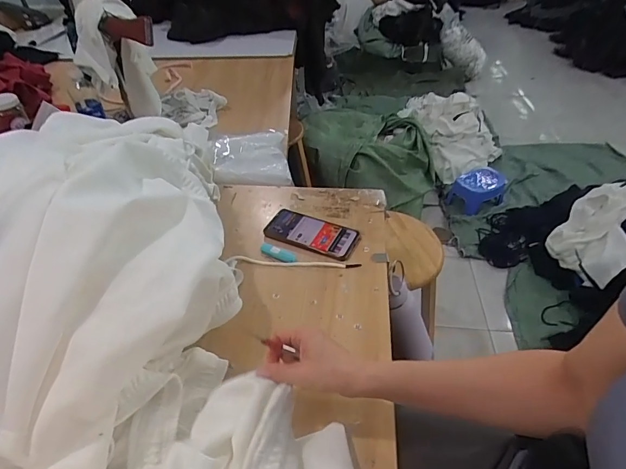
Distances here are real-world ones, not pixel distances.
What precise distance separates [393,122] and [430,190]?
38.4 centimetres

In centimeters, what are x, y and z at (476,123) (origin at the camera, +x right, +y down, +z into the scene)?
(88.4, -60.2, 215.7)

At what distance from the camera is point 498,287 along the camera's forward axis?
1.589 meters

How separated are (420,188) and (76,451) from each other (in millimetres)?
1716

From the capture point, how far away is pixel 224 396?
423 mm

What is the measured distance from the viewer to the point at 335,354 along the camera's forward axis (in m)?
0.421

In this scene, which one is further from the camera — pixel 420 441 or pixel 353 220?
pixel 353 220

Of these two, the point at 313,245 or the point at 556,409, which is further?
the point at 313,245

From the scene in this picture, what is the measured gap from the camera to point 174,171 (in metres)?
0.573

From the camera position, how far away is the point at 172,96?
46.49 inches

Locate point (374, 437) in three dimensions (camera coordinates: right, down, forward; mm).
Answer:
(70, 234, 459)

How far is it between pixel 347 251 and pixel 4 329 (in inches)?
18.64

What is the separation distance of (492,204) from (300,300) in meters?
1.591

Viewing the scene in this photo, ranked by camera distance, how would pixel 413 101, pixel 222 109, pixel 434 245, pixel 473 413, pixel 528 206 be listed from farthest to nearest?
pixel 413 101 → pixel 528 206 → pixel 222 109 → pixel 434 245 → pixel 473 413

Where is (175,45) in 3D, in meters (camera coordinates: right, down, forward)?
(-0.609, -0.839, 1.760)

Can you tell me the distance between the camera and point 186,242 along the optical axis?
48.5 cm

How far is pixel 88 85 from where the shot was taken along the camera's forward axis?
38.92 inches

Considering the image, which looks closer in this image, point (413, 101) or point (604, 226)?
point (604, 226)

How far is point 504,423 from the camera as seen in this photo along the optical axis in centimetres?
37.9

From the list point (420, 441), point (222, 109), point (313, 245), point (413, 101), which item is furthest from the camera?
point (413, 101)

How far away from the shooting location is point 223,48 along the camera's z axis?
5.665 ft

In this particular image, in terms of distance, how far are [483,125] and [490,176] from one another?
0.425 m

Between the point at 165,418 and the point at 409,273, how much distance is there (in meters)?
0.641
